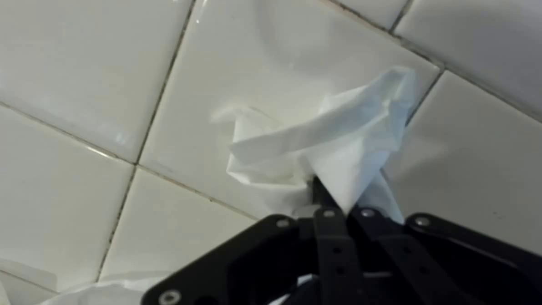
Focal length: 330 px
- Determine whether the surface at column 488, row 80 is positioned at a distance of less than 0.2 m from the camera. Write 1 for yes and 0 for no.
- 1
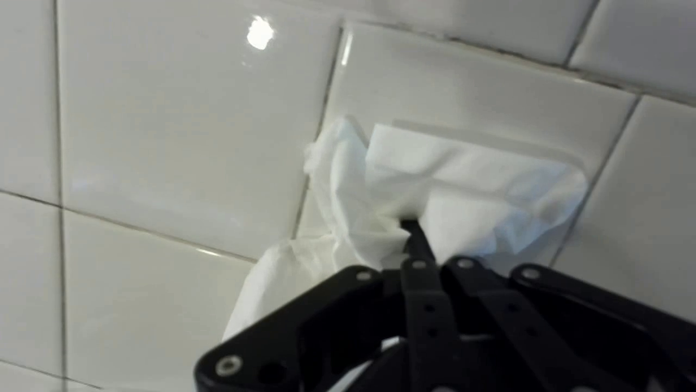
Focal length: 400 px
- Determine whether the surface at column 434, row 246 is positioned at a distance of less than 0.1 m from the camera. Write 1 for yes and 0 for no.
- 0
